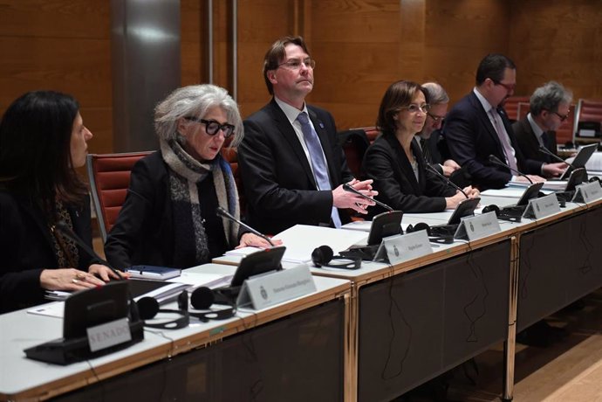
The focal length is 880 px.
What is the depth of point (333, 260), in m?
2.62
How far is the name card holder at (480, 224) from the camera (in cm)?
320.9
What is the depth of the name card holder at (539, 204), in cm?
368.5
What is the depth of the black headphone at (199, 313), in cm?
204.7
